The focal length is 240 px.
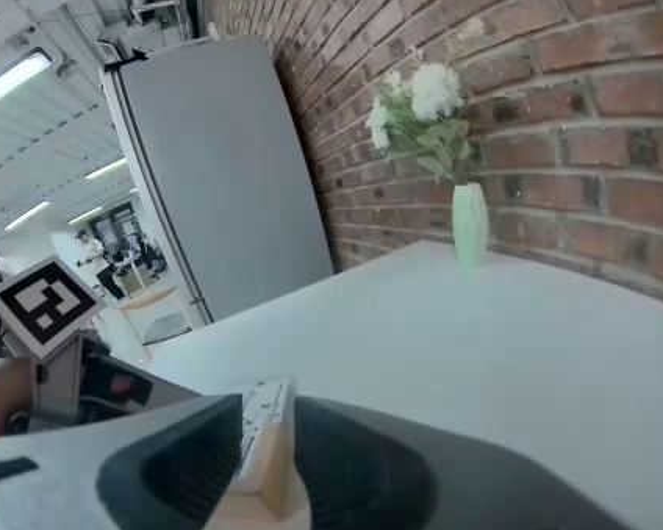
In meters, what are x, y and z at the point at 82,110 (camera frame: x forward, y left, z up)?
(1.547, 2.759, 2.003)

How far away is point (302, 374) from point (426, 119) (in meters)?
0.375

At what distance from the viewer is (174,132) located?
1.835ft

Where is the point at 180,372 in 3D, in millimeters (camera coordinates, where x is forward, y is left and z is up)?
(254, 197, -147)

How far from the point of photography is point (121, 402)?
0.102 meters

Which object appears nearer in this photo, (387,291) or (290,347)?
(290,347)

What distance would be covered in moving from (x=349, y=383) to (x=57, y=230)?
4980mm

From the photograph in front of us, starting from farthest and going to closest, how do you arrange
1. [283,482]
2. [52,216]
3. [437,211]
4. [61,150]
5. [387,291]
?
[52,216] → [61,150] → [437,211] → [387,291] → [283,482]

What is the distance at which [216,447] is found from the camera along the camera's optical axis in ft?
0.236

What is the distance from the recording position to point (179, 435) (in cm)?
5.3

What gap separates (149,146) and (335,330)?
73.1 centimetres

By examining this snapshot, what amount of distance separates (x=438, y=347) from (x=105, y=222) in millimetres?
4575

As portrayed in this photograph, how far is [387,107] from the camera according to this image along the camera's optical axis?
0.349 metres

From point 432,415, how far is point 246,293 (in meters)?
0.698

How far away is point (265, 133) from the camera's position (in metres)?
0.692

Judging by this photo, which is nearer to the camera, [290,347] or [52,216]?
[290,347]

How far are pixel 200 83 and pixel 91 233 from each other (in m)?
4.075

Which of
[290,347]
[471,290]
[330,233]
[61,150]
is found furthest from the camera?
[61,150]

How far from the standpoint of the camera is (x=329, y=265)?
0.887 metres

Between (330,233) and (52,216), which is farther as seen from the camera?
(52,216)

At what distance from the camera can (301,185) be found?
0.779m

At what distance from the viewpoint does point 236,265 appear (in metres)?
0.726

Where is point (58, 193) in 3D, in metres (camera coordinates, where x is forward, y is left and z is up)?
(2.201, 4.338, 1.375)
